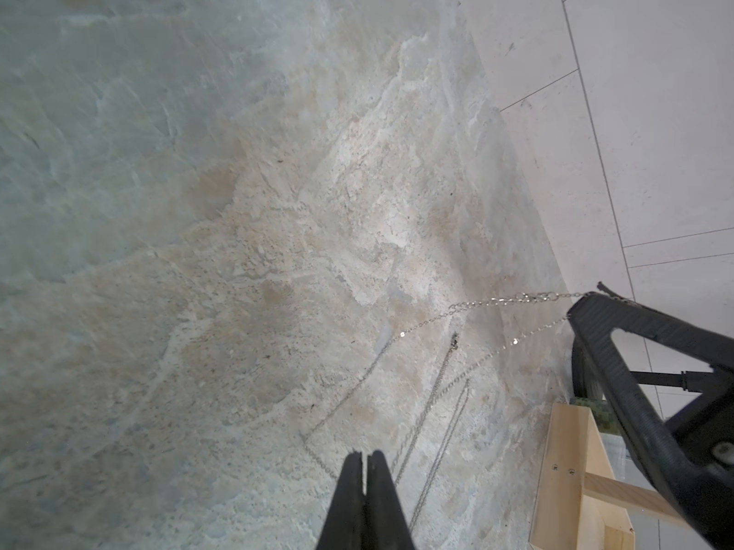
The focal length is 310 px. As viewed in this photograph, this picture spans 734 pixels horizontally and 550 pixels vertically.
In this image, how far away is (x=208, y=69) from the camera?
0.127m

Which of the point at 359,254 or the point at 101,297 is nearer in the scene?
the point at 101,297

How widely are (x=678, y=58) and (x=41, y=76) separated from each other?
1.572 feet

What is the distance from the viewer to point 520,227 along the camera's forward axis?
0.341m

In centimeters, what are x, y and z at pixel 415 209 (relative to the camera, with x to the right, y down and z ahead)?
(3.3, -4.1, 21.3)

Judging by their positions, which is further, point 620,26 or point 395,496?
point 620,26

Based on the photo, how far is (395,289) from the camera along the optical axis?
188 mm

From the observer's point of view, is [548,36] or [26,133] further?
[548,36]

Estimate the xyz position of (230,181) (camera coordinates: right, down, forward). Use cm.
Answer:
(-5.6, -3.5, 12.7)

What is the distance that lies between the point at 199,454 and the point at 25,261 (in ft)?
0.249

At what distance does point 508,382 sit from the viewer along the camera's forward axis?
0.922 feet

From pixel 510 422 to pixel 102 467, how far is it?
11.46 inches

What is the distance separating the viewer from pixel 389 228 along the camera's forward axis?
192 mm

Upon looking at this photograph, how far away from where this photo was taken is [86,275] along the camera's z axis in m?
0.093

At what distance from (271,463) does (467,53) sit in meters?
0.343

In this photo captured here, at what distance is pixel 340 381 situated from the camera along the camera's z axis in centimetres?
15.2

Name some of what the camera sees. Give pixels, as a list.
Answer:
- necklace (419, 327)

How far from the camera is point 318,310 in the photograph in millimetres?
148
